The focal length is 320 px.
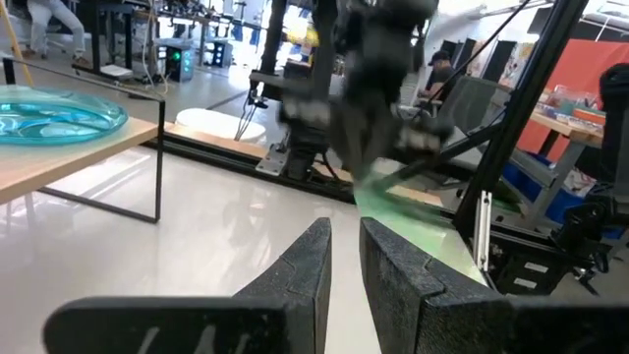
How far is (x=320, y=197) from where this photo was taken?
0.650 metres

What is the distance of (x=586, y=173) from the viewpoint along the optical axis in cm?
211.5

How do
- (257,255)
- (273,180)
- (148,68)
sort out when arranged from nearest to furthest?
(257,255) → (273,180) → (148,68)

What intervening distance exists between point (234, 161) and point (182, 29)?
4145 millimetres

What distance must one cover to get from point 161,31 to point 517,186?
13.634 ft

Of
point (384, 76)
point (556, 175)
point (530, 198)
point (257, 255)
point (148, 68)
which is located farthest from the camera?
point (148, 68)

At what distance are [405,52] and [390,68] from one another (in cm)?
2.1

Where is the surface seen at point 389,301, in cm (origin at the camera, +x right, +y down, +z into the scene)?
(1.7, 2.9, 7.5)

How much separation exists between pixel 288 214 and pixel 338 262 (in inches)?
5.18

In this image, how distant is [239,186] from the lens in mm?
606

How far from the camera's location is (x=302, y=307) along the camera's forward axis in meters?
0.045

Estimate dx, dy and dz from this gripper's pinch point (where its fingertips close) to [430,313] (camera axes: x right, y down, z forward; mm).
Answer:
(10, 4, -55)

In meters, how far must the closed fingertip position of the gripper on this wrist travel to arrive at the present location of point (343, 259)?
0.392

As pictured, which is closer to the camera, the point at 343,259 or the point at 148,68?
the point at 343,259

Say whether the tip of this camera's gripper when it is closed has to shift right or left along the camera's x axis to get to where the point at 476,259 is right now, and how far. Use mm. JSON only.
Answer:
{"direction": "right", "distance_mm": 274}

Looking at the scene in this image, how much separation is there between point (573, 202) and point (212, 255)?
7.834ft

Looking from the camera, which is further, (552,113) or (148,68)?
(148,68)

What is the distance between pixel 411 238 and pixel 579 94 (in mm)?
2712

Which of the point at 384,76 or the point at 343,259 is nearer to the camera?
the point at 384,76

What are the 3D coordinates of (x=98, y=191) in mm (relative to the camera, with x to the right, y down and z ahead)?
(-336, 17, 486)

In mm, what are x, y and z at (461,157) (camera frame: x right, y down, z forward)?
(414, -65, 911)

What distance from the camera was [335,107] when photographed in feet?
1.052

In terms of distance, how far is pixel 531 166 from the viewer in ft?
7.468

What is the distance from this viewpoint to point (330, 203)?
2.095 feet

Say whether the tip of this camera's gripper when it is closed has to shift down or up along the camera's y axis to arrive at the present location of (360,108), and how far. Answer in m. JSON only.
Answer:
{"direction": "up", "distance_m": 0.091}

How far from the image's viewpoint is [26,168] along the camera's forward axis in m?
0.250

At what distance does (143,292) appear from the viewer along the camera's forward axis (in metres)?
0.348
